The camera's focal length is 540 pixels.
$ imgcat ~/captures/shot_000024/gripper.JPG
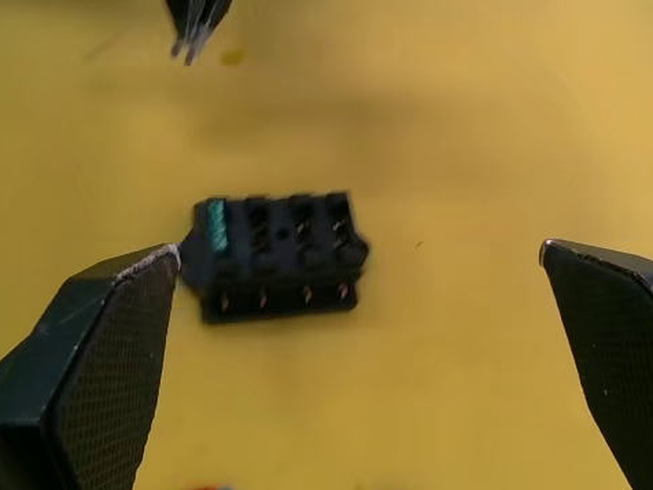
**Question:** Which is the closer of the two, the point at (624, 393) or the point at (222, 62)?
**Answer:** the point at (624, 393)

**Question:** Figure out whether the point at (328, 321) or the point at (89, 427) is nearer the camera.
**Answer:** the point at (89, 427)

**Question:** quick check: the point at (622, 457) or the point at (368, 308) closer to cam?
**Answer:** the point at (622, 457)

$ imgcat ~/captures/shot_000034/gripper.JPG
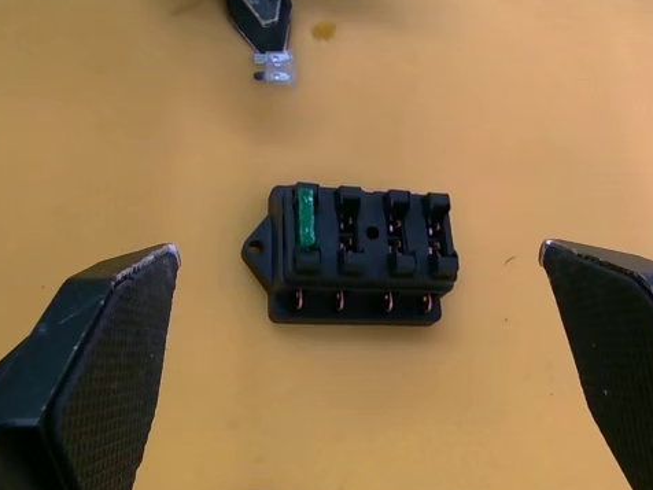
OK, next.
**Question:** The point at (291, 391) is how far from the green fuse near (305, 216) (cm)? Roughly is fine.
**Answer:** approx. 6 centimetres

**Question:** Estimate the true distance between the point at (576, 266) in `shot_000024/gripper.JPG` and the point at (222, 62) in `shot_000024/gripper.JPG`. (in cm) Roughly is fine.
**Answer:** approx. 22 centimetres

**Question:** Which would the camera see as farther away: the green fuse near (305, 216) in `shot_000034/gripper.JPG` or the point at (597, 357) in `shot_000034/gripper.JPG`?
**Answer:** the green fuse near (305, 216) in `shot_000034/gripper.JPG`

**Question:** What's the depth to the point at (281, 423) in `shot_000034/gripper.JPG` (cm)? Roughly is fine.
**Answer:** approx. 19 centimetres

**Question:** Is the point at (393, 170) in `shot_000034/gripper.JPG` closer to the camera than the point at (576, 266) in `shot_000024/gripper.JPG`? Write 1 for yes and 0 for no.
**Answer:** 0

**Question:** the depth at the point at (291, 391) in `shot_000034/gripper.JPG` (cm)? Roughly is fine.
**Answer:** approx. 19 centimetres

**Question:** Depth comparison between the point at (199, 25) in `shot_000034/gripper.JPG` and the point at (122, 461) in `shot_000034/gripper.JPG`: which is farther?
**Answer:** the point at (199, 25) in `shot_000034/gripper.JPG`

